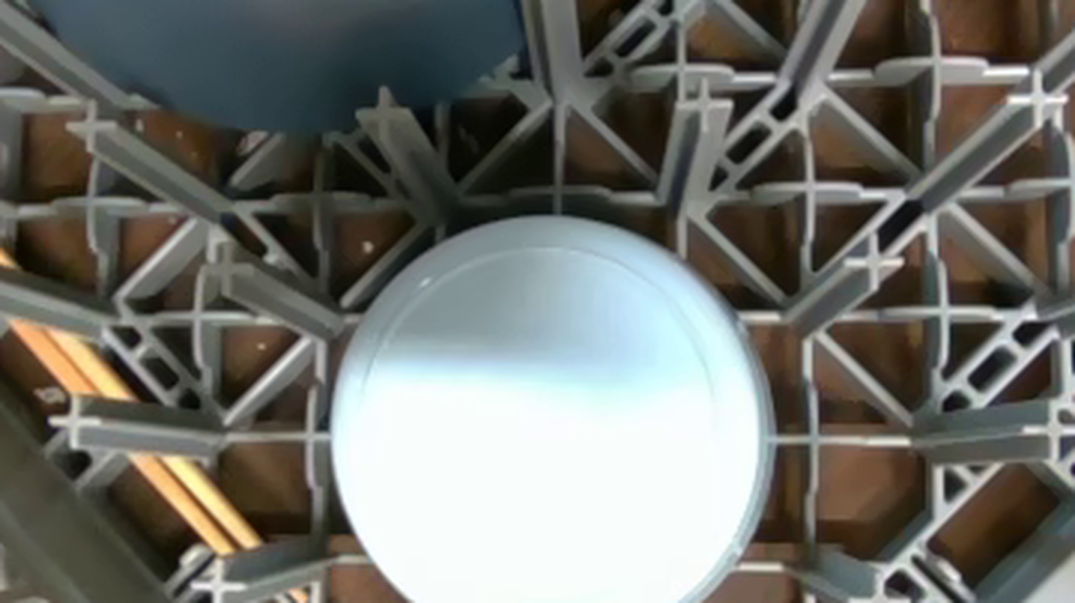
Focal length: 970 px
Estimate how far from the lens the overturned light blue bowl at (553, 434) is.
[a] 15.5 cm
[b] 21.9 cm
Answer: b
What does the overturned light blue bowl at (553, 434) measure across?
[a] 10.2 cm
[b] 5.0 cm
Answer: a
